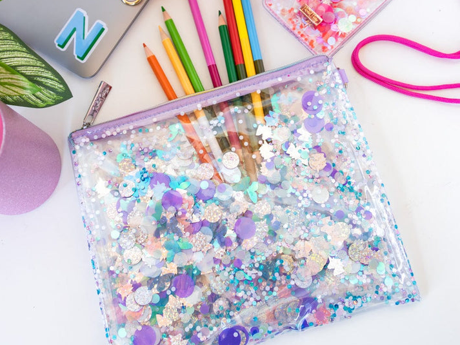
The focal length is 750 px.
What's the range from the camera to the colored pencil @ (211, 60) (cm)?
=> 58.8 centimeters.
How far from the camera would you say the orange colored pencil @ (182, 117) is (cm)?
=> 56.0 centimeters.
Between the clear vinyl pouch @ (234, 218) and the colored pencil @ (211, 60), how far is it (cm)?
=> 12.6 centimeters.
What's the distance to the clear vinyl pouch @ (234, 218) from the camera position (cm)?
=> 54.4 centimeters.
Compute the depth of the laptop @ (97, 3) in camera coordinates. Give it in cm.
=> 59.5 centimeters.
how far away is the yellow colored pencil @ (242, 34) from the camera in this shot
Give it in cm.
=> 58.8 centimeters.
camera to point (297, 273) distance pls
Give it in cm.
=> 53.9 centimeters.
